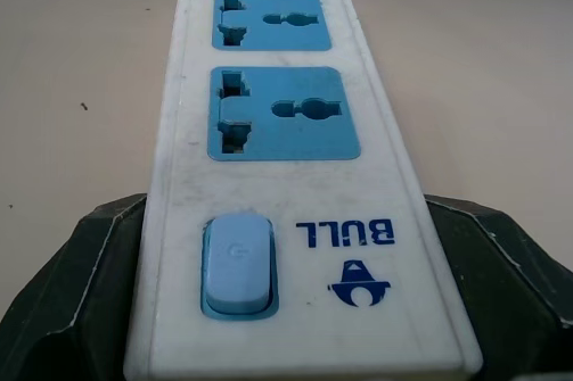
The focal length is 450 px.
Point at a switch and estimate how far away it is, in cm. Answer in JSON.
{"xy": [237, 239], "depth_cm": 7.3}
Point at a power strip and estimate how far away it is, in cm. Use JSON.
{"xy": [293, 266], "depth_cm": 7.2}
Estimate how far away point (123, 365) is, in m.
0.06
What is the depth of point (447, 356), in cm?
6.4
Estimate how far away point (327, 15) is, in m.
0.13
